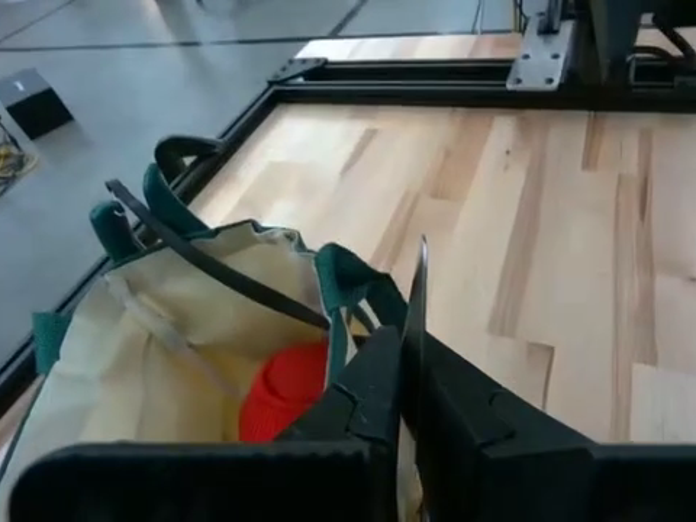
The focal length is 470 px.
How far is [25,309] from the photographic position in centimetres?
176.6

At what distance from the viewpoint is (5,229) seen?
2169 mm

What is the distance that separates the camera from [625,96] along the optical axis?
1.379 feet

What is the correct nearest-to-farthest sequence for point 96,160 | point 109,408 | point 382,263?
point 109,408 → point 382,263 → point 96,160

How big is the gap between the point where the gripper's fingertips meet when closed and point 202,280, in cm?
13.7

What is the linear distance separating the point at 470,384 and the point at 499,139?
410 mm

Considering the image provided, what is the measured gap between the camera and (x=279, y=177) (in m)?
0.480

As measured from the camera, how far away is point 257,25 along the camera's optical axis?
328.6 cm

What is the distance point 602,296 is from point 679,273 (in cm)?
5.3

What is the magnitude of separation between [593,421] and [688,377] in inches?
2.36

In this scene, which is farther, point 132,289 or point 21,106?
point 21,106

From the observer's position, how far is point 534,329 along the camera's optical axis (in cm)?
29.9

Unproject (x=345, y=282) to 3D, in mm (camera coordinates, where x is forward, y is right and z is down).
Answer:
(196, -1, 9)

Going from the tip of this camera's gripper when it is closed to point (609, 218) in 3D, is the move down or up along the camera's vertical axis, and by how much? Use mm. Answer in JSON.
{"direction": "up", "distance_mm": 52}

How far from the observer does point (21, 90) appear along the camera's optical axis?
2777mm

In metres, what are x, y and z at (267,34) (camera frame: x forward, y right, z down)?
(3.141, -0.535, -1.512)

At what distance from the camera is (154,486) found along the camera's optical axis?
3.6cm

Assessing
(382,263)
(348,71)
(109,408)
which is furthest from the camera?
(348,71)

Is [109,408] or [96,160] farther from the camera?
[96,160]

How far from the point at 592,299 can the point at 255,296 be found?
22.4 centimetres

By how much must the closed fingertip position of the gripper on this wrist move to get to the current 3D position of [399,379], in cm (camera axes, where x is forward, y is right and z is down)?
(-2.8, -0.4, 0.0)

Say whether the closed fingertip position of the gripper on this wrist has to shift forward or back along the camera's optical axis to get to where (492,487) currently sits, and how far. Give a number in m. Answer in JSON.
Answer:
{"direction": "back", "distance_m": 0.055}

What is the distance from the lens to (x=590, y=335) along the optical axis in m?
0.287

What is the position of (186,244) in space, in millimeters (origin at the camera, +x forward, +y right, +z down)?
(198, -68, -7)

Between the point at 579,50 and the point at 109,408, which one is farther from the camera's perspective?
the point at 579,50

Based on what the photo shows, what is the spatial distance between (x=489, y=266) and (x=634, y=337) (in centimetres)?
10.4
